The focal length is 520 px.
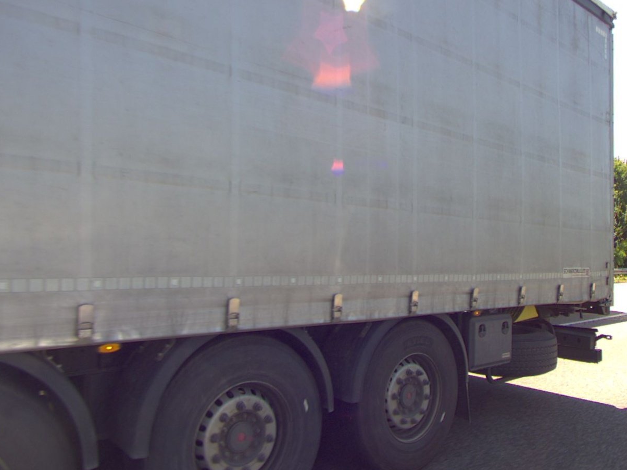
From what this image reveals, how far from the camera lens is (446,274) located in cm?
338

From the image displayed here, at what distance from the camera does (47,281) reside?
6.35 feet

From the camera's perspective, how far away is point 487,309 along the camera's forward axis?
4290 millimetres

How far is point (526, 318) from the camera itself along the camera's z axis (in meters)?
5.11

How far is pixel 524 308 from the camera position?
17.1ft

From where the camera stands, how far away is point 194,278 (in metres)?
2.33

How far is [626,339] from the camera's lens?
351 inches

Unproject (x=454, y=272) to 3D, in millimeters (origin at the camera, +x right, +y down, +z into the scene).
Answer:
(961, 251, 3449)

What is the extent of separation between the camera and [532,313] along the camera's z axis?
5.03m

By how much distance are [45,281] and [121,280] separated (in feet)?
0.92

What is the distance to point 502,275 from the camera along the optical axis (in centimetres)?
388

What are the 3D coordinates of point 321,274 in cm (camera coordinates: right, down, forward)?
(5, 21, 274)

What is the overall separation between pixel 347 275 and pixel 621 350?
23.0 ft

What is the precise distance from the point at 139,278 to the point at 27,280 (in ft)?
1.33

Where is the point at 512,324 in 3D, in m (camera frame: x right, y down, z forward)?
(2.21, 0.95, 5.58)
